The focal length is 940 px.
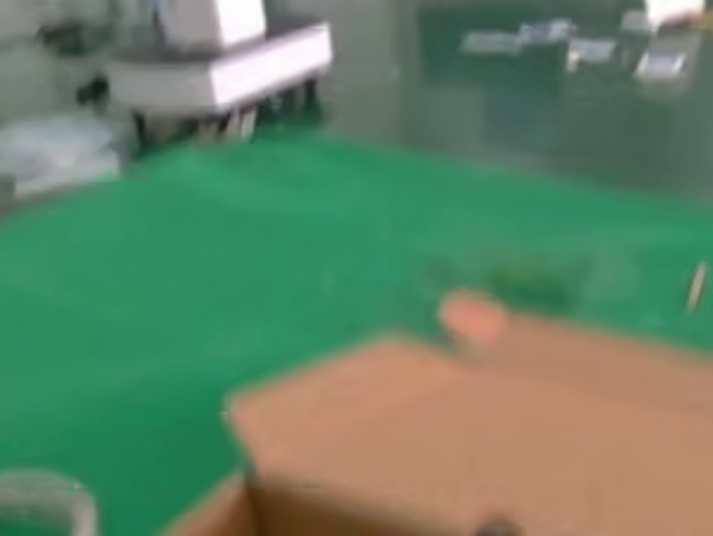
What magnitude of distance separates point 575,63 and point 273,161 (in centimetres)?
287.0

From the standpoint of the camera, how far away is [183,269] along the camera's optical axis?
2.163 feet

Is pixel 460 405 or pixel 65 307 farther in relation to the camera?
pixel 65 307

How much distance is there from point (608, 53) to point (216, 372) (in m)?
3.302

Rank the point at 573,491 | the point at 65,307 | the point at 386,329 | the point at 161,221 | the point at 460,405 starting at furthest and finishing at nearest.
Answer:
the point at 161,221, the point at 65,307, the point at 386,329, the point at 460,405, the point at 573,491

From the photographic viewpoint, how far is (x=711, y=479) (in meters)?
0.375

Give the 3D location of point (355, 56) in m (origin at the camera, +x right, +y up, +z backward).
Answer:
(0.002, 0.866, -3.846)

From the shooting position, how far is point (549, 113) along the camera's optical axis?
3018 mm

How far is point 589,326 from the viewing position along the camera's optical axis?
52.7 centimetres

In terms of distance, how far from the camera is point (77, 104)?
11.490ft

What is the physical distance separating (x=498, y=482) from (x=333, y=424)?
0.080 metres

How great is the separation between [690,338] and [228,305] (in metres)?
0.282

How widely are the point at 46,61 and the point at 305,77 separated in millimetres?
1465

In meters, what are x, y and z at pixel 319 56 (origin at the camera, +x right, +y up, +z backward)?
(-0.119, 0.721, -3.218)

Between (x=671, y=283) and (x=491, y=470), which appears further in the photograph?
(x=671, y=283)

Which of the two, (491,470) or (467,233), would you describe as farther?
(467,233)

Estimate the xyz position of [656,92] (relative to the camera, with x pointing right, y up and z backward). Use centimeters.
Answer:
(103.3, 60.7, -310.7)

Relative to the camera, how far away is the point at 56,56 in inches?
164.44

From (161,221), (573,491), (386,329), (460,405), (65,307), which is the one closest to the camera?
(573,491)

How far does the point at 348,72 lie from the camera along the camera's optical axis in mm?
3646

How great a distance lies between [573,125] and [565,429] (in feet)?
8.563

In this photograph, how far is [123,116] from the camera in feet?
10.802

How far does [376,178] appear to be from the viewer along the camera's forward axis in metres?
0.768
